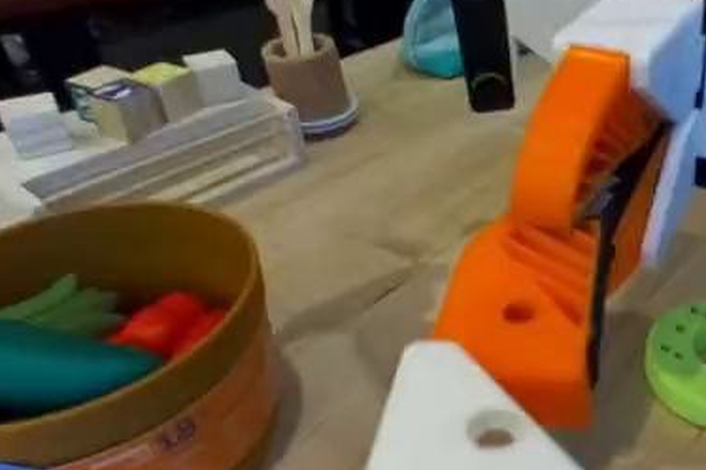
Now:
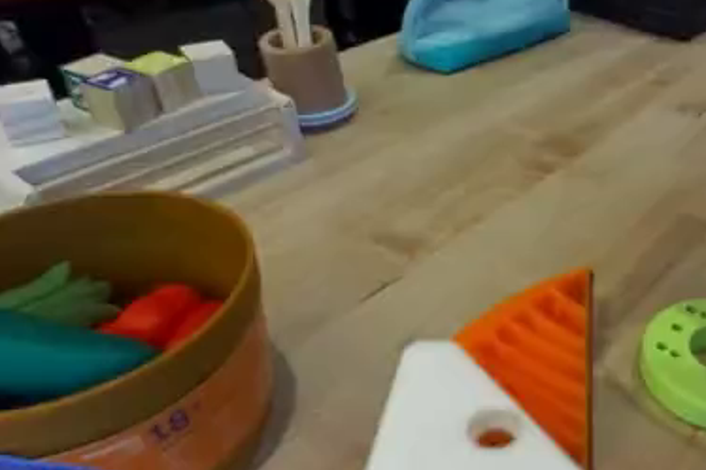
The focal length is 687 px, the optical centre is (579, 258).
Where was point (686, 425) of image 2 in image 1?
[690, 425]
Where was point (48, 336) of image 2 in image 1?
[55, 347]
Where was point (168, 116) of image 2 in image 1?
[173, 126]
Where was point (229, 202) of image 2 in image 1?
[233, 210]
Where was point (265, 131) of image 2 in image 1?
[268, 139]
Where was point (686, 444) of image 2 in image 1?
[690, 444]
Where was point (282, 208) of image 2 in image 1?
[286, 215]
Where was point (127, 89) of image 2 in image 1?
[132, 100]
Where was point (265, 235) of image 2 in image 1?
[270, 242]
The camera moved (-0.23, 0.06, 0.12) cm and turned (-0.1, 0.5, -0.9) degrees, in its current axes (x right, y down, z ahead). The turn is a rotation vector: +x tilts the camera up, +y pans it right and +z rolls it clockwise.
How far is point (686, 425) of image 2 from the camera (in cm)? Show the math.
In image 1: (690, 425)
Lens distortion: small
With the camera's turn undone = (690, 425) rotated by (0.1, -0.5, 0.9) degrees = (681, 425)
Shift in x = 681 − 686 = -5 px, too small to triangulate
Depth by eye ≈ 36.2 cm
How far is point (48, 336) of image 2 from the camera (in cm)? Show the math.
In image 1: (55, 347)
Lens distortion: small
With the camera's turn undone = (55, 347) rotated by (0.1, -0.5, 0.9) degrees = (44, 338)
Shift in x = 44 − 48 = -4 px, too small to triangulate
Depth by eye ≈ 24.6 cm
